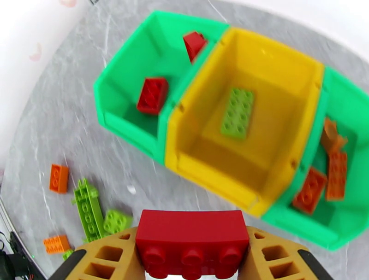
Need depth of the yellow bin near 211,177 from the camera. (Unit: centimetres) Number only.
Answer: 19.3
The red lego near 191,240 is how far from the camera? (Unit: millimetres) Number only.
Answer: 66
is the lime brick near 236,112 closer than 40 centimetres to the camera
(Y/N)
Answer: Y
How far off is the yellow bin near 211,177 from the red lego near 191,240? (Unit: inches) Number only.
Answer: 5.1
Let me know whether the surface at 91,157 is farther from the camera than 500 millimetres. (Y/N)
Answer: N
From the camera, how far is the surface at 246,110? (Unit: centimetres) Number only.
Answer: 23.2
